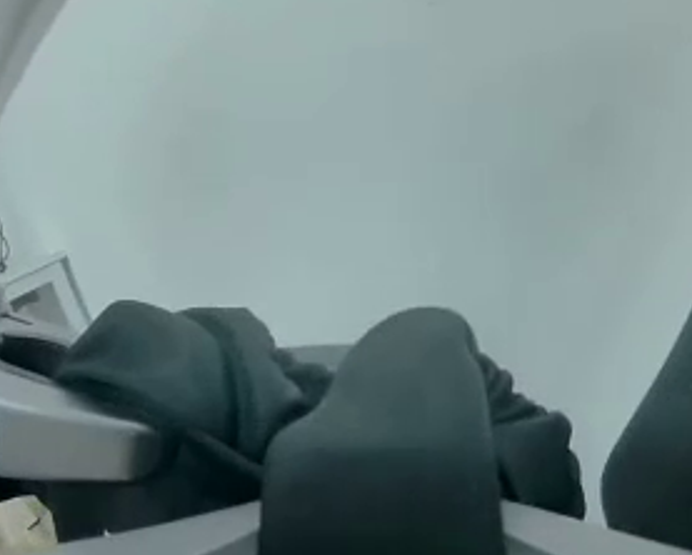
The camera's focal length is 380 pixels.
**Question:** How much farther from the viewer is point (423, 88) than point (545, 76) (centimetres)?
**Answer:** 6.5 cm

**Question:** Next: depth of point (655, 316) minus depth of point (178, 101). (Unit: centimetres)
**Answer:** -24.2 cm

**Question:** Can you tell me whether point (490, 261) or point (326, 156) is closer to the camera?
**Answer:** point (490, 261)

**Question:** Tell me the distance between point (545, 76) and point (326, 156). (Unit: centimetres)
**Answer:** 25.4 cm

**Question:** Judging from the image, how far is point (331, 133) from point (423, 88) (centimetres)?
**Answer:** 12.2 cm

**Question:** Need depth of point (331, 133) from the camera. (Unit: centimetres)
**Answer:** 42.2 cm

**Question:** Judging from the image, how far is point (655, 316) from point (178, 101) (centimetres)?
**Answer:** 68.6 cm

